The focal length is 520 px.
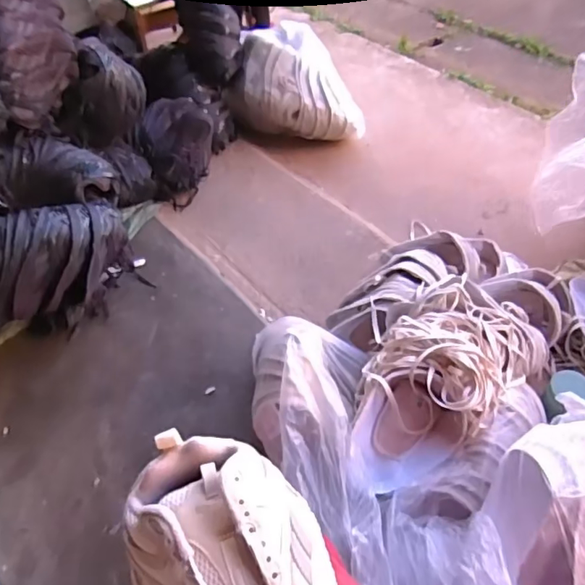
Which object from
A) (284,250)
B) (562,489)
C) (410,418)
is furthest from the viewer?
(284,250)

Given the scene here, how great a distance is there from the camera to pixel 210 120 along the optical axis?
1306 millimetres

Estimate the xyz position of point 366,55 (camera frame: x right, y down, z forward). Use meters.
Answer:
(0.263, -0.842, 1.837)

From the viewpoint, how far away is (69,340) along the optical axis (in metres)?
1.083

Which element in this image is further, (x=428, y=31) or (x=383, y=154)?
(x=428, y=31)

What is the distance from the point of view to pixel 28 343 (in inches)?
42.22

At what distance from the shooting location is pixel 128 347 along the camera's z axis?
3.538 ft

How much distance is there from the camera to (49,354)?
106.4cm

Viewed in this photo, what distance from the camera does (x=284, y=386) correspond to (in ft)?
2.686

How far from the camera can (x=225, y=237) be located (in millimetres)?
1289

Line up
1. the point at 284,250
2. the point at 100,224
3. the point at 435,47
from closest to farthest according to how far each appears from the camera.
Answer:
the point at 100,224 → the point at 284,250 → the point at 435,47

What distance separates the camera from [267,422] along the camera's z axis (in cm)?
84.3

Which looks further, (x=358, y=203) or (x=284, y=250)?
(x=358, y=203)

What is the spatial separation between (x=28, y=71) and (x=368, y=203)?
2.727 feet

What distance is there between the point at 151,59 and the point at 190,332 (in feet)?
2.840

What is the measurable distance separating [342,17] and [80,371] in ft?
5.711

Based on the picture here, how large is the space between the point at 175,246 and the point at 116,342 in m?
0.287

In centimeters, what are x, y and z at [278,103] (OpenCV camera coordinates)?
(-3.8, -51.2, 140.4)

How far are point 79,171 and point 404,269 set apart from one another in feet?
2.226

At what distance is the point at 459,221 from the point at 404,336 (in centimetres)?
61.2

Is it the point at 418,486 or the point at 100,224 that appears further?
the point at 100,224

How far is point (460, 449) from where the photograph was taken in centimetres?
76.9

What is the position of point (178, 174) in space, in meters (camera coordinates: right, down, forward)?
(-0.286, -0.295, 1.298)
